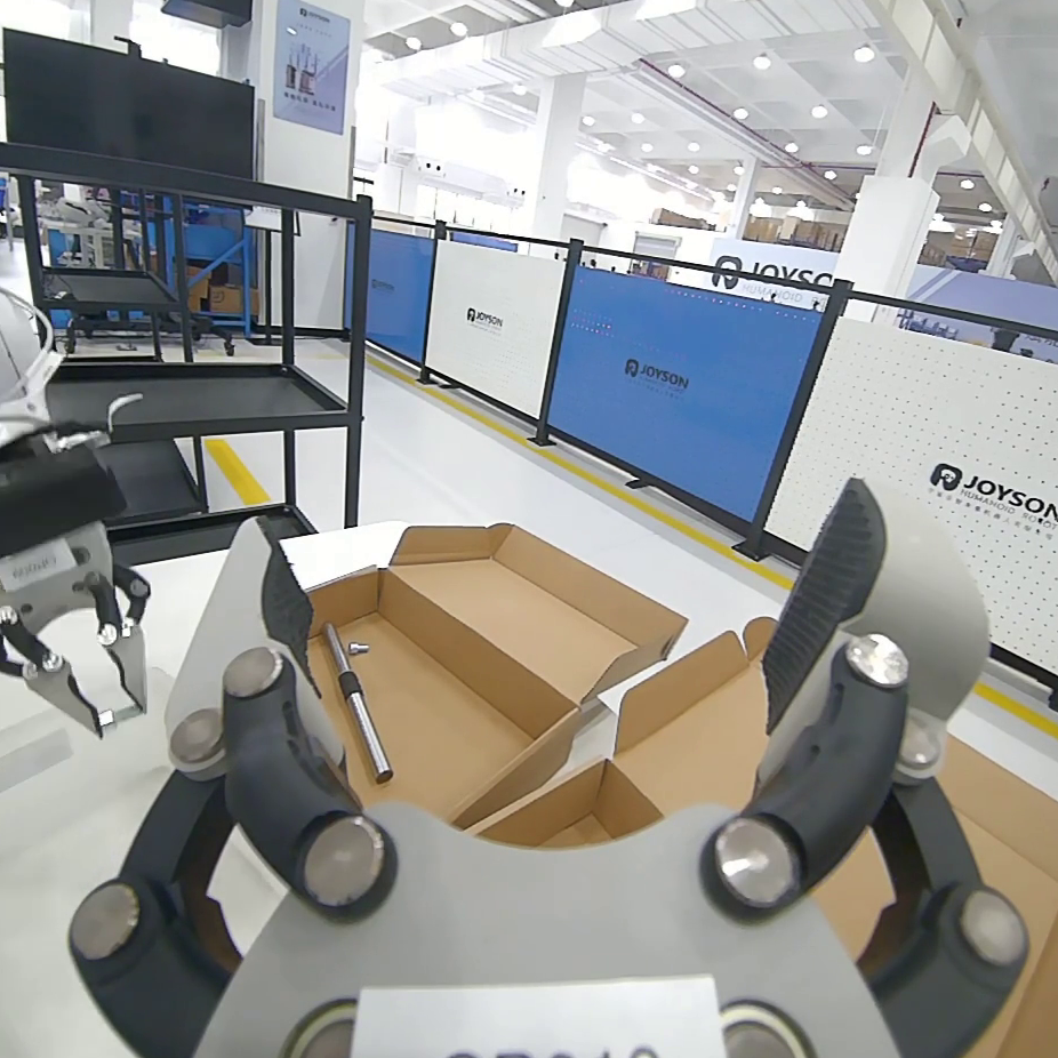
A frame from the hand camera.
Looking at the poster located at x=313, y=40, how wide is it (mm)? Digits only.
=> 334
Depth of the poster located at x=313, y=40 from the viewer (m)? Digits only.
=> 2.506
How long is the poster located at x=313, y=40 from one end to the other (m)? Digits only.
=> 0.546
